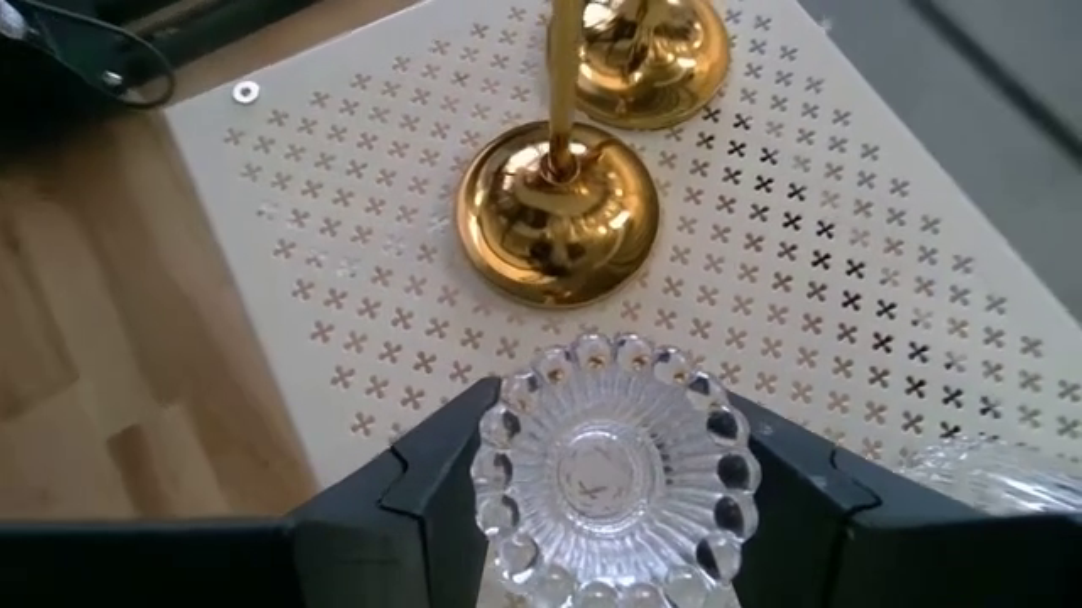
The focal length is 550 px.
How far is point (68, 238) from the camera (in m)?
0.35
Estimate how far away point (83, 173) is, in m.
0.36
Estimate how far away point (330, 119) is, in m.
0.19
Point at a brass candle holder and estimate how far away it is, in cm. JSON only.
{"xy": [558, 213], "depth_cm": 16.5}
